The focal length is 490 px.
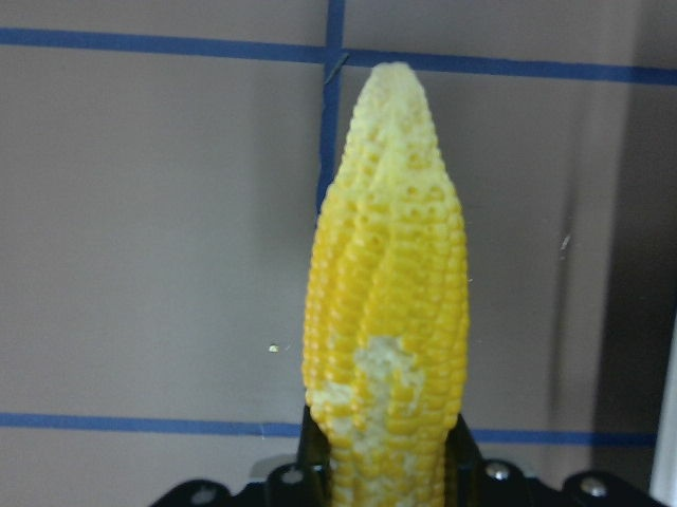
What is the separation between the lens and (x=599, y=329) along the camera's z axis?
0.340m

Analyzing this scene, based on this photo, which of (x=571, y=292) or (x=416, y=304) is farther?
(x=571, y=292)

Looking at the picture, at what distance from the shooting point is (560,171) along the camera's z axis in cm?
32.7

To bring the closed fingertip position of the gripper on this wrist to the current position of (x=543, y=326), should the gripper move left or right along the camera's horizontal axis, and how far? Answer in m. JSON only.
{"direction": "right", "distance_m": 0.127}

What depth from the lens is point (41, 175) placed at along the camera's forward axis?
12.60 inches

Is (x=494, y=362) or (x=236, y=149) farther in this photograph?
(x=494, y=362)

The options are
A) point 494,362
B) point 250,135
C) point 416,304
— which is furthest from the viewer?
point 494,362

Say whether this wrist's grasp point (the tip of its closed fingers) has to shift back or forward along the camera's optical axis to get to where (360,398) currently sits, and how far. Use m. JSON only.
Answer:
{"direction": "back", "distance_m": 0.040}

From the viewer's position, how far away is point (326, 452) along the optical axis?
12.8 centimetres

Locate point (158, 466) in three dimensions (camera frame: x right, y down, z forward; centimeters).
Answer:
(-13.0, 15.0, 34.9)

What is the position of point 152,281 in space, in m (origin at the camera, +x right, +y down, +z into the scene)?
(-0.127, 0.018, 0.331)

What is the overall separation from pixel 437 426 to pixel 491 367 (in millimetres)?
233

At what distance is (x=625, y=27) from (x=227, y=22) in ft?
0.835

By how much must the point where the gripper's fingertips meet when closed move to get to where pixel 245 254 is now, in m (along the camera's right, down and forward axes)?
(-0.077, -0.058, 0.169)

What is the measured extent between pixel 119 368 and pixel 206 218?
0.400 feet

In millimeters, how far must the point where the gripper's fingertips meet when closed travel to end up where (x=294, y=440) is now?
206

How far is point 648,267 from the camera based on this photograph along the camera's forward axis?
1.102 ft

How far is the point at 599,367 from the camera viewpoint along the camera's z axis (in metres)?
0.344

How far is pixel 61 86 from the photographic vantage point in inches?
12.27

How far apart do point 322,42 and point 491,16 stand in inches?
4.29

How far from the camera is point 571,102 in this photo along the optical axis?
1.052ft

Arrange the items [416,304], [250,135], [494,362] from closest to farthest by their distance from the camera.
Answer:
[416,304]
[250,135]
[494,362]

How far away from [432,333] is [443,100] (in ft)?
0.775

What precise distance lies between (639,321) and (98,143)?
0.384 metres

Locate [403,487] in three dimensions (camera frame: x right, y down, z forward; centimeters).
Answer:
(1.6, 5.9, 12.5)

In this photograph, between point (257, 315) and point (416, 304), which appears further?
point (257, 315)

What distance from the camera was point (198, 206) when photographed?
1.067ft
